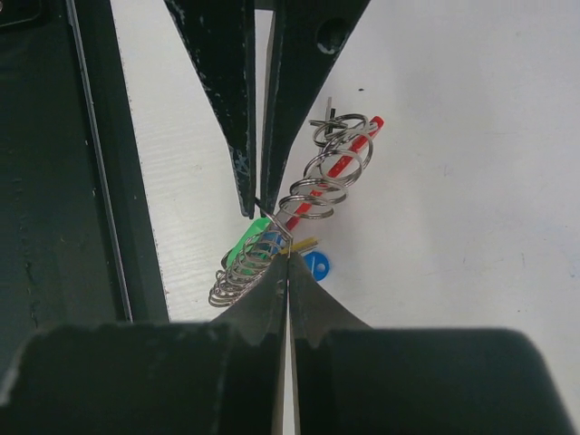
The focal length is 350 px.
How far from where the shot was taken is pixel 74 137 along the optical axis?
0.271 meters

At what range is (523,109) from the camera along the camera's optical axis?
26.3 centimetres

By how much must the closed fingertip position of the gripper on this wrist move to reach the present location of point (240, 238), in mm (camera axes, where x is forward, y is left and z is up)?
(91, 33, 6)

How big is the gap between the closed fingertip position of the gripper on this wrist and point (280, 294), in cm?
5.0

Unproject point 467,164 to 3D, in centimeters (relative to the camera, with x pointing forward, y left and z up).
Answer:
(26.2, -13.1, 4.3)

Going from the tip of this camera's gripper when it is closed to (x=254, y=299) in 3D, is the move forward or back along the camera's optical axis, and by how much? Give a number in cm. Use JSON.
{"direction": "back", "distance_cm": 5.3}

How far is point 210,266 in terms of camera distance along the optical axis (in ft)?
0.869

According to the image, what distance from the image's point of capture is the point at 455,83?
265 mm

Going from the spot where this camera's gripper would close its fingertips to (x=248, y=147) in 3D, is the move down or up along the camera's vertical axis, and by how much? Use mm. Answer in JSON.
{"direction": "up", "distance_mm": 42}

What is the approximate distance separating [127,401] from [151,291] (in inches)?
10.20

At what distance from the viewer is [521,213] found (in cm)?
25.9

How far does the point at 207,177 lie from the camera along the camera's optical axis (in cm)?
26.8

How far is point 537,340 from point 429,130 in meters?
0.173

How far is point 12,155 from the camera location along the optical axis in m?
0.270

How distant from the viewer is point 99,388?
0.030 metres

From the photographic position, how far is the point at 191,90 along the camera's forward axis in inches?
10.69

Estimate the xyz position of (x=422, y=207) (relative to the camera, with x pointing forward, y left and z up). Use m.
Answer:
(0.262, -0.098, 0.011)

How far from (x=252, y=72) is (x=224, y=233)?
180 millimetres

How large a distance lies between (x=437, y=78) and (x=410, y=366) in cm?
28.3

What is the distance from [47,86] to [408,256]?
307 millimetres

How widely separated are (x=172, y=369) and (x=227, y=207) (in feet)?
0.785

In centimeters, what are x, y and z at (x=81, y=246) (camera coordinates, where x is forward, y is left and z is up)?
(26.7, 16.0, -1.8)
